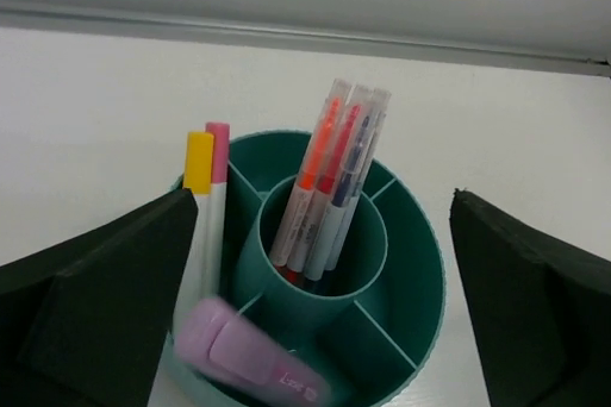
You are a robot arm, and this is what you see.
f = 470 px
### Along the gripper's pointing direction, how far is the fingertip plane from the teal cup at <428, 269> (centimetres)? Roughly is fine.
~3 cm

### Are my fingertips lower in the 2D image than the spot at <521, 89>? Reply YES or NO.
YES

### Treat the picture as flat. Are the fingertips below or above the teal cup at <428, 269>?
above

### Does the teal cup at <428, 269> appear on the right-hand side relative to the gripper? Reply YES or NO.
YES

